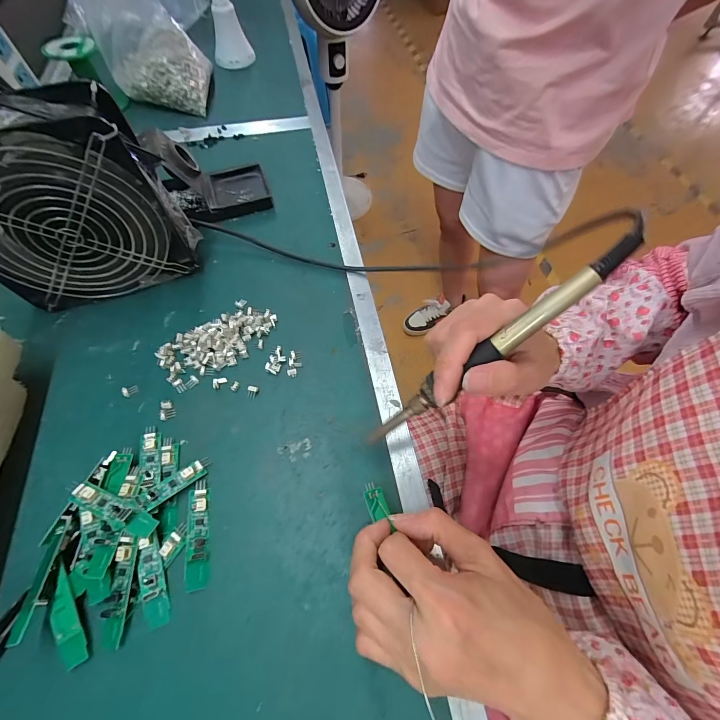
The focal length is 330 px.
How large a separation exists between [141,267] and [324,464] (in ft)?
0.82

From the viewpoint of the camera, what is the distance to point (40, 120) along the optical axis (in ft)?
0.70

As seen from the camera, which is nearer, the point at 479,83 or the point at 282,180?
the point at 282,180

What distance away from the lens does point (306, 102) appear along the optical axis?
492mm

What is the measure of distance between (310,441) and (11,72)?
51.1 cm

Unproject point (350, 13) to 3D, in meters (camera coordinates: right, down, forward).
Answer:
(-0.030, -1.086, 1.048)

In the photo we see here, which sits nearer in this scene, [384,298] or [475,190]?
[475,190]

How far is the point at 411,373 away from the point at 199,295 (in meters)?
0.90

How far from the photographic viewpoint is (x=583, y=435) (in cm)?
30.1

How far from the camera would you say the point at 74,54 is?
428mm

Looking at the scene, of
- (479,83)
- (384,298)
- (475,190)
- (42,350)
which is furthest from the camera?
(384,298)

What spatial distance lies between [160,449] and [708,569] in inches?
13.54

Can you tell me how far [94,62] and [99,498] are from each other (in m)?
0.57

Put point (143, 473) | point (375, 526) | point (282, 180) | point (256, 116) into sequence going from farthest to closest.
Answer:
point (256, 116)
point (282, 180)
point (143, 473)
point (375, 526)

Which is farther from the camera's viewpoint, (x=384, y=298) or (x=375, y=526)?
(x=384, y=298)

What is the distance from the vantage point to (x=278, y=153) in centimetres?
43.5

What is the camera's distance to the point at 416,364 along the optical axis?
45.77 inches

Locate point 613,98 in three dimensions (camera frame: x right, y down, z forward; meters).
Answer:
(0.363, -0.375, 0.479)

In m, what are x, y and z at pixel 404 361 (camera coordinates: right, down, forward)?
(0.155, 0.004, 1.163)

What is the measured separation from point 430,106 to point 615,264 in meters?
0.64

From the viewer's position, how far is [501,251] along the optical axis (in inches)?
27.09

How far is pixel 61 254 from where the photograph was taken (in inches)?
10.99

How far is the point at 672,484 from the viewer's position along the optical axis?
0.628 feet
